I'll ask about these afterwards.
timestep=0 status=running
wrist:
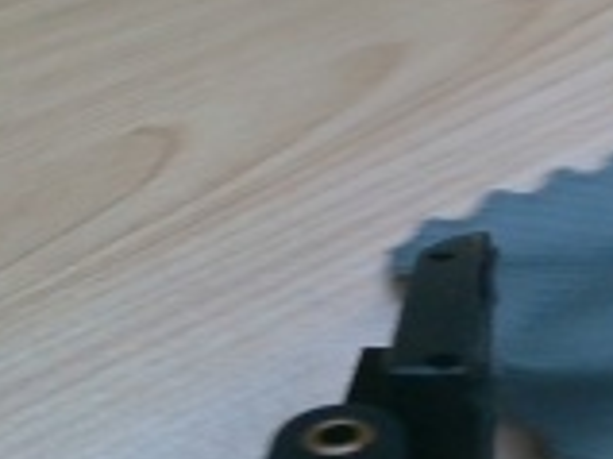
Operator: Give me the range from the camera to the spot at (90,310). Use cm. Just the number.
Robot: 15.6
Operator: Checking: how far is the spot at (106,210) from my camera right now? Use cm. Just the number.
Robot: 16.7
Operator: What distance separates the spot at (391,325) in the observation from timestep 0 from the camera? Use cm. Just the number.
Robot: 14.8
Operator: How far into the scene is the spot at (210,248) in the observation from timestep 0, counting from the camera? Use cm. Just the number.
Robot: 16.0
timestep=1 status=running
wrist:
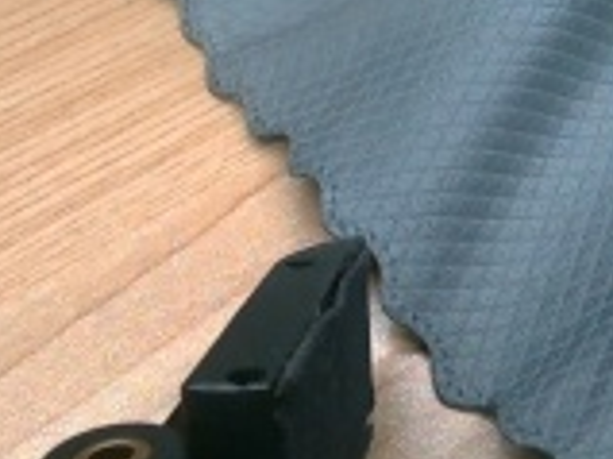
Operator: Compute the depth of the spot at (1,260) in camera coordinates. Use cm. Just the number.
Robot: 13.2
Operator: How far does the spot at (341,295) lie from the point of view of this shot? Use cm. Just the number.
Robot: 8.5
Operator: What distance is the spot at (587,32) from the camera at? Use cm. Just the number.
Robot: 13.1
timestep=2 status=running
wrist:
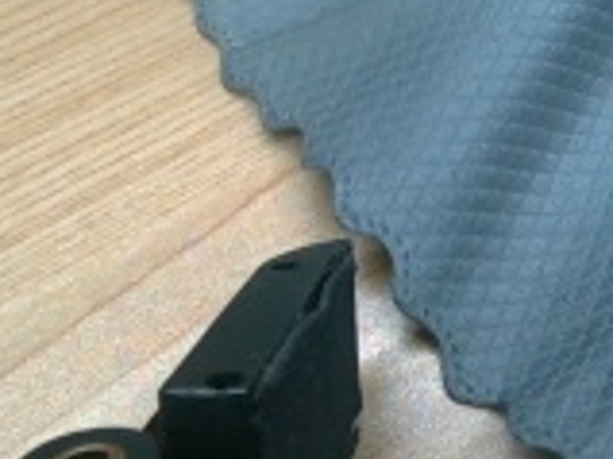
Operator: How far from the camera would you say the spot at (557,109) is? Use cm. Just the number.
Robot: 11.2
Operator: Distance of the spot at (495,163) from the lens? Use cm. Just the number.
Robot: 10.4
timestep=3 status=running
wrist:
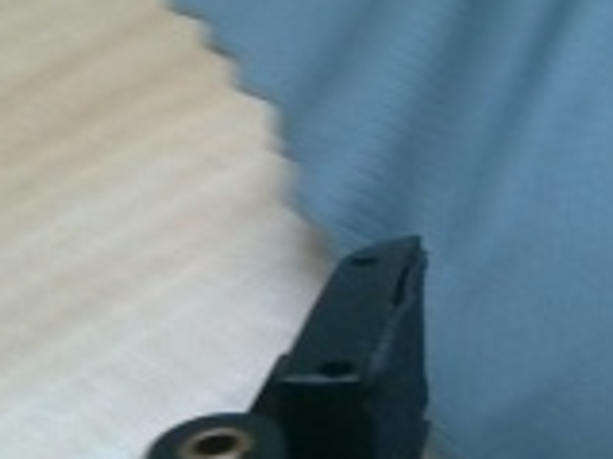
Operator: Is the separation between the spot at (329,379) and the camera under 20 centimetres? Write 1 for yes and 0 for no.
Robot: 1
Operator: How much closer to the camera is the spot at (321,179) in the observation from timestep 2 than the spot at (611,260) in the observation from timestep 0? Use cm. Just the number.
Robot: 2.3
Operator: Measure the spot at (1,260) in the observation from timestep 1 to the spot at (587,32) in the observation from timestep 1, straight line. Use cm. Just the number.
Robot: 9.5
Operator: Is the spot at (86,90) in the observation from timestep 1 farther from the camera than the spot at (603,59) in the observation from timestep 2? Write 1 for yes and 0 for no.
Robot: 1
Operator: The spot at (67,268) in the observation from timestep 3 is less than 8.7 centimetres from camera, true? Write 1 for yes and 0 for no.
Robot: 0
